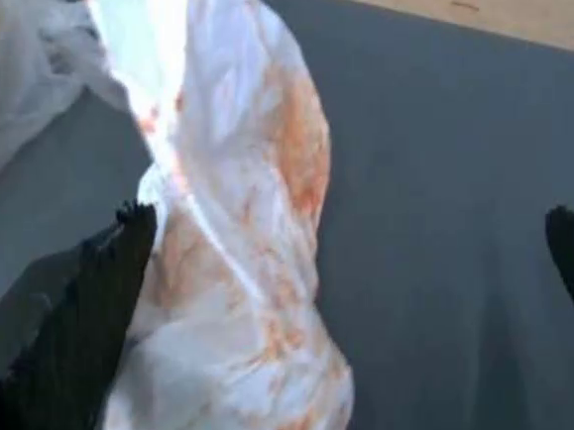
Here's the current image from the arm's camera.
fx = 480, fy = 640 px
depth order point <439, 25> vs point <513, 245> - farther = point <439, 25>
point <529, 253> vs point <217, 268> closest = point <217, 268>
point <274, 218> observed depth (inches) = 4.2
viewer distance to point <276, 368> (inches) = 3.6
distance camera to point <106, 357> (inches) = 3.8
